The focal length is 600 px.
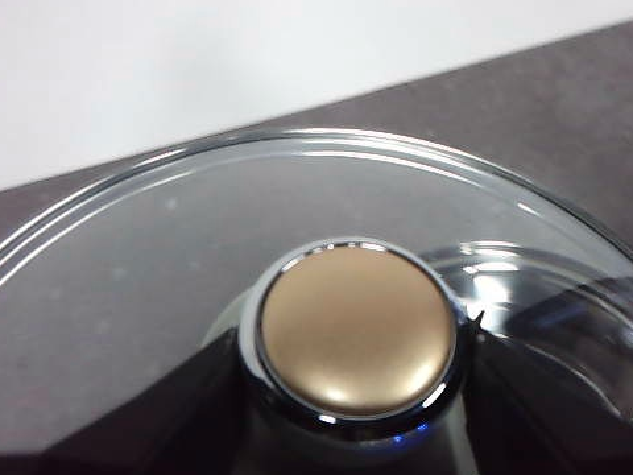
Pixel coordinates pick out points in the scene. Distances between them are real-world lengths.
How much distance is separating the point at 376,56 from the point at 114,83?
0.336 meters

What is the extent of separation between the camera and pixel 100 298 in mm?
177

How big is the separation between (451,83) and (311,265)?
0.751m

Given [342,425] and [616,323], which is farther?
[616,323]

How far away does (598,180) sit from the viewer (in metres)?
0.640

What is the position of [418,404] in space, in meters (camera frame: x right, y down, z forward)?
(0.017, 0.028, 0.099)

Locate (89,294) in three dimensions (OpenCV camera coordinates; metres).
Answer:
(-0.065, 0.016, 0.178)

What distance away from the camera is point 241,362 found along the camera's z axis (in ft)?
0.375

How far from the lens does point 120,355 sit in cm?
17.0

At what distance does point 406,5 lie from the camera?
0.761 metres

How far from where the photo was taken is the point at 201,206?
0.190 metres

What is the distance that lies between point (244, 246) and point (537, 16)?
790mm

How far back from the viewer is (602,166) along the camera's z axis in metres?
0.652

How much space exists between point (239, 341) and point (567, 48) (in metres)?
0.858

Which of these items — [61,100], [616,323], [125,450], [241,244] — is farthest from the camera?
[61,100]

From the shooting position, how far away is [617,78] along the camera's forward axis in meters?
0.761

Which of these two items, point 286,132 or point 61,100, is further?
point 61,100
